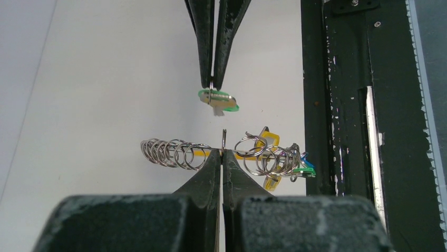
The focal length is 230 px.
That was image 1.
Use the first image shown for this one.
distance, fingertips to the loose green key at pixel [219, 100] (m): 0.035
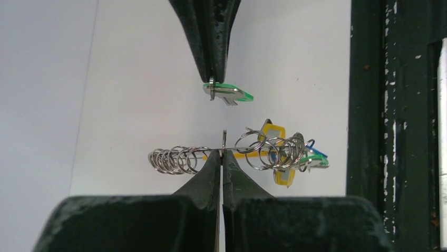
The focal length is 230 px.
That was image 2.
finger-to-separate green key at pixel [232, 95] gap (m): 0.039
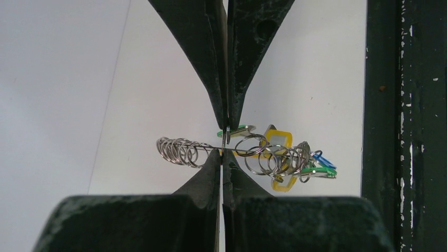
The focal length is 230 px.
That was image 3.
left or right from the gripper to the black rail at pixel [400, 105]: right
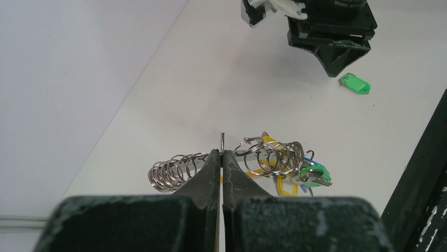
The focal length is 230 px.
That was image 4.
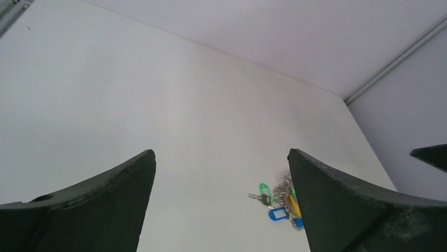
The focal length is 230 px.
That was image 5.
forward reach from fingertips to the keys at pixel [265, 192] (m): 0.120
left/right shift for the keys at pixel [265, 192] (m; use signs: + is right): +0.089
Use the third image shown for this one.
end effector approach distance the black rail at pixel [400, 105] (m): 0.115
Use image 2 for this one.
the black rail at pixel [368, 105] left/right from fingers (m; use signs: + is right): +0.189
